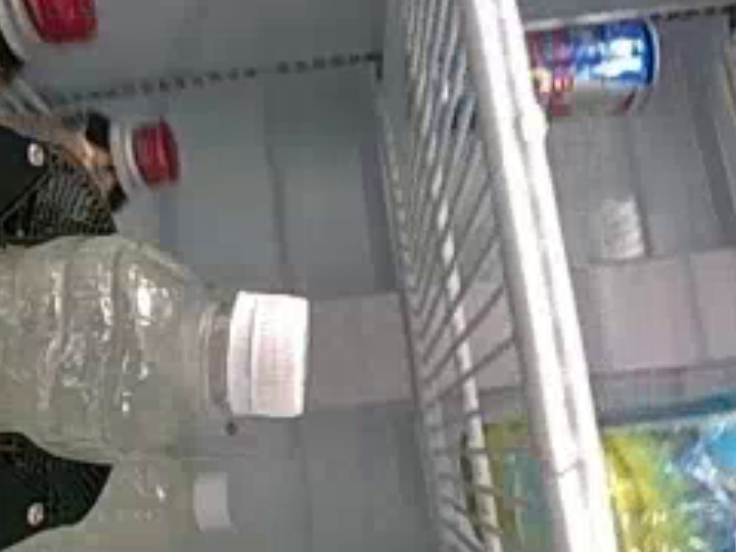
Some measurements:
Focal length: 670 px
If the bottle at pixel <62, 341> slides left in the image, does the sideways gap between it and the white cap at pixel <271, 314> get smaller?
no
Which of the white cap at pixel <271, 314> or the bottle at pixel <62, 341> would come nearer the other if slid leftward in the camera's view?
the white cap
